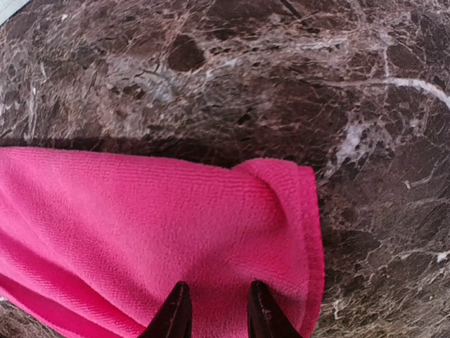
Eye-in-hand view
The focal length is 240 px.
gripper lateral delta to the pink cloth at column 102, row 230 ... Left: 5.2 centimeters.
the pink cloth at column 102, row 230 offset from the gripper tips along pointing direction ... 1.3 centimeters.
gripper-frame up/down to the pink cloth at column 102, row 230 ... Up: 2.1 centimeters.
